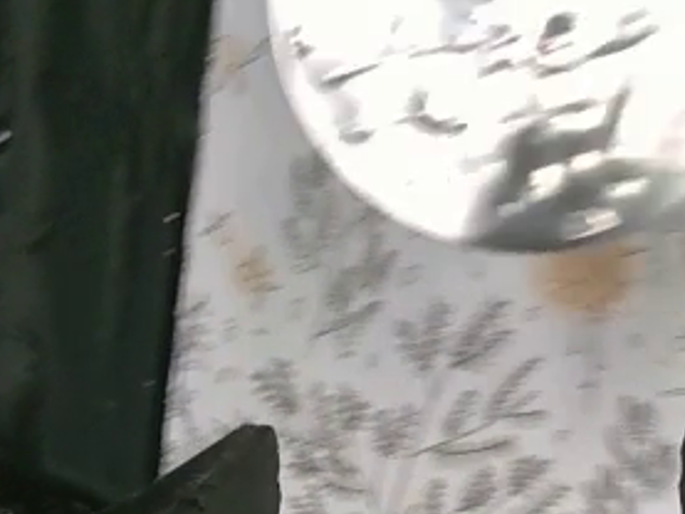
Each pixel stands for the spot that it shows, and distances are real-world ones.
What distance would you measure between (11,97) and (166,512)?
23.0cm

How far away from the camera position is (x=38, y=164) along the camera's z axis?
1.030ft

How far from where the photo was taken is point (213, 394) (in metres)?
0.31

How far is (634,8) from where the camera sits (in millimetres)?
150

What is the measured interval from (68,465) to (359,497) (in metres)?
0.10

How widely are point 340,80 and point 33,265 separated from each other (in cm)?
18.8

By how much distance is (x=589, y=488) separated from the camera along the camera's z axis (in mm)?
277

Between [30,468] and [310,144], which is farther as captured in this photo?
[30,468]

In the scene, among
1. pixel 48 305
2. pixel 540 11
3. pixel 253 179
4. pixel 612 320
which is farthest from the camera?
pixel 48 305

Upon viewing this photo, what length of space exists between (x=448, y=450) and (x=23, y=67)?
170mm

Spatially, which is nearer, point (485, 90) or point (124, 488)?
point (485, 90)

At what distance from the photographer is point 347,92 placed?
0.16m

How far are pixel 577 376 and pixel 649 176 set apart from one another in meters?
0.13

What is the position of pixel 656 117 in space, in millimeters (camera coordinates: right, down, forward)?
(50, -23, 152)

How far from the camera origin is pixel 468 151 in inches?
6.35

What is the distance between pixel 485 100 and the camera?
15.9 cm

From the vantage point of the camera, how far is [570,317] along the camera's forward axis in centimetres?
26.9

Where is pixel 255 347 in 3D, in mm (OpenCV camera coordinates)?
(-25, 28, 301)

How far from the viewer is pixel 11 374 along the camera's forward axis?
33.5 centimetres

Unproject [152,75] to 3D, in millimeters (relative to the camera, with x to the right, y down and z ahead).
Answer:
(-54, -52, 297)

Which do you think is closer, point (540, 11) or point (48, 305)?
point (540, 11)

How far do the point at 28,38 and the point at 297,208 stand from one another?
0.09 metres

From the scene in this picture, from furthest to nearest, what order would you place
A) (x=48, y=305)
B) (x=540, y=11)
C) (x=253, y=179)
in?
(x=48, y=305), (x=253, y=179), (x=540, y=11)
